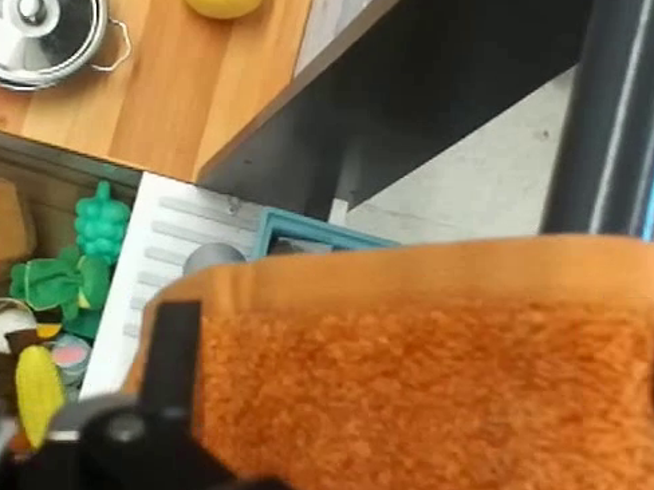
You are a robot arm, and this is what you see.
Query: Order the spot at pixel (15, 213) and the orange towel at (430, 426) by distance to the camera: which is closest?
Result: the orange towel at (430, 426)
